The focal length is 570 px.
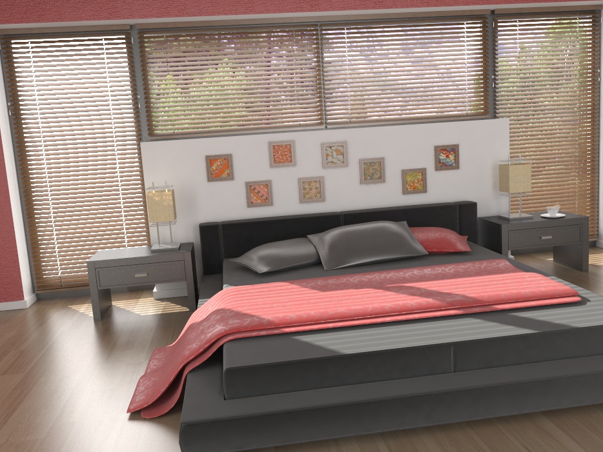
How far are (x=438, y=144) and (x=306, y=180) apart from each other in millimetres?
1096

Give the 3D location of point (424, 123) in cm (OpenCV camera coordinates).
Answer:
(104, -87, 483)

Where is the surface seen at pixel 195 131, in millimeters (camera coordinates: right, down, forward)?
(-846, -751, 4550)

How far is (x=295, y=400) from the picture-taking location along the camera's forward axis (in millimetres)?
2168

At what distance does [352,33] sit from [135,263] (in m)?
2.47

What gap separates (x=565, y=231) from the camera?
433 cm

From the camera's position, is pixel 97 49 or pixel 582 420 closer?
pixel 582 420

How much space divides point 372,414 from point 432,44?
139 inches

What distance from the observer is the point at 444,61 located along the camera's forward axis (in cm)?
480

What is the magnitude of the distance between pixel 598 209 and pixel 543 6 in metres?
1.85

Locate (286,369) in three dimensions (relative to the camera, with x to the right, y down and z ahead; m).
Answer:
(-0.06, 0.56, 2.23)

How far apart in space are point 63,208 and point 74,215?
0.32 feet

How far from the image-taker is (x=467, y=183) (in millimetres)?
4633

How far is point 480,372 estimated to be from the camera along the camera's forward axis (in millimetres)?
2305

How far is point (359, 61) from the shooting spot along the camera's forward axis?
471 cm

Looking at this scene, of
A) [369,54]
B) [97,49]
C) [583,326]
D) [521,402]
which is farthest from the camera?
[369,54]

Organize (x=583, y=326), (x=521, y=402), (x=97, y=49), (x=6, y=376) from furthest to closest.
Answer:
1. (x=97, y=49)
2. (x=6, y=376)
3. (x=583, y=326)
4. (x=521, y=402)

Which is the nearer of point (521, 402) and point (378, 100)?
point (521, 402)

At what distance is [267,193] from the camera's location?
4.42 metres

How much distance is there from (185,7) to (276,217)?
1.70m

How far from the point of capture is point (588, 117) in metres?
5.00

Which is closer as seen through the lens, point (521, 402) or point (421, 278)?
point (521, 402)

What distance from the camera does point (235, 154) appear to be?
4347 mm
